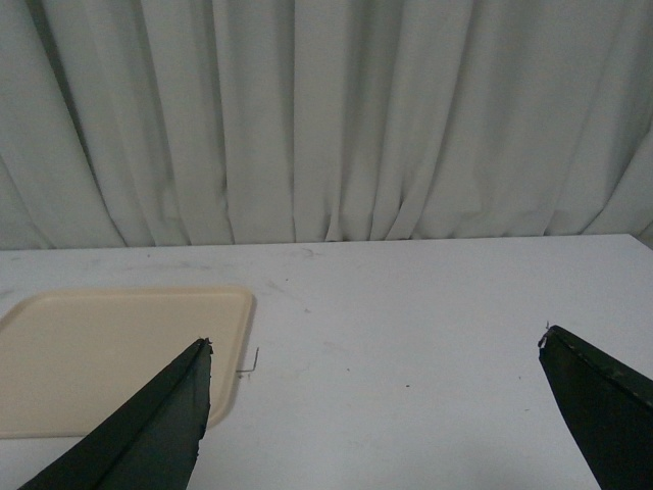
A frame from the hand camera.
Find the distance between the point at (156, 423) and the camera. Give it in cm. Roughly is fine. 7 centimetres.
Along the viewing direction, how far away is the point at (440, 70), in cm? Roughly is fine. 50 centimetres.
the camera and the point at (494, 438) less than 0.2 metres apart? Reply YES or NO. NO.
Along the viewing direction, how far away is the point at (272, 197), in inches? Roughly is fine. 24 inches.
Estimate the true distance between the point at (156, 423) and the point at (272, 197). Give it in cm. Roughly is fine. 55 centimetres.
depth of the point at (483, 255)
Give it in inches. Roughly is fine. 25 inches.
